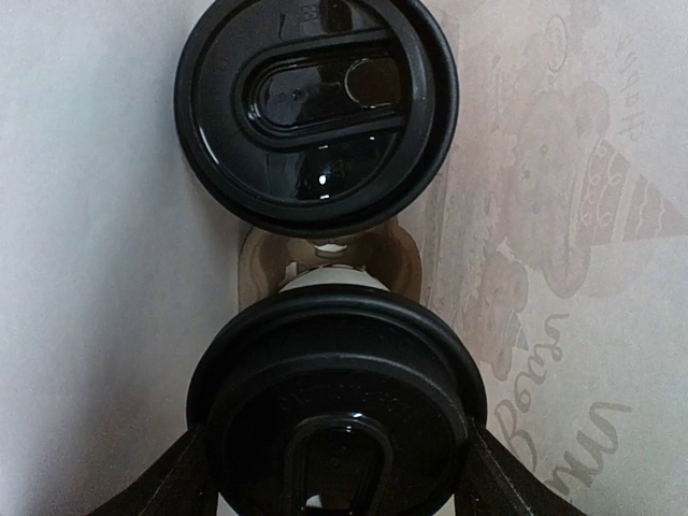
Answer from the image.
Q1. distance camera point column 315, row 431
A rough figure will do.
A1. approx. 3 inches

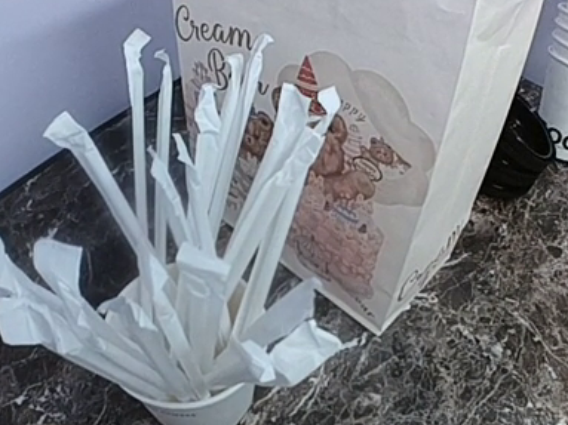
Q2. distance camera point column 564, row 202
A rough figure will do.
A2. approx. 19 inches

